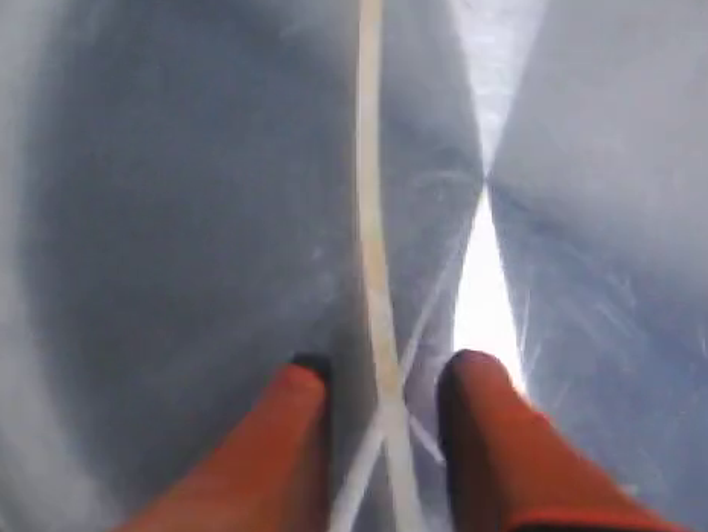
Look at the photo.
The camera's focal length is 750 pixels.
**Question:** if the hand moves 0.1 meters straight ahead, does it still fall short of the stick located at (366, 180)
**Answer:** No

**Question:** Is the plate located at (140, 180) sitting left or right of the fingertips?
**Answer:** Left

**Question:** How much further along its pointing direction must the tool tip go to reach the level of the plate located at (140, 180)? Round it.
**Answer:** 0.07 meters

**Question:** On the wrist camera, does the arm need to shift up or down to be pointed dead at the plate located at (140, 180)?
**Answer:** Up

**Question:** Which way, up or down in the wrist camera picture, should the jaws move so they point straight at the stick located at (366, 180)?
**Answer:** Up

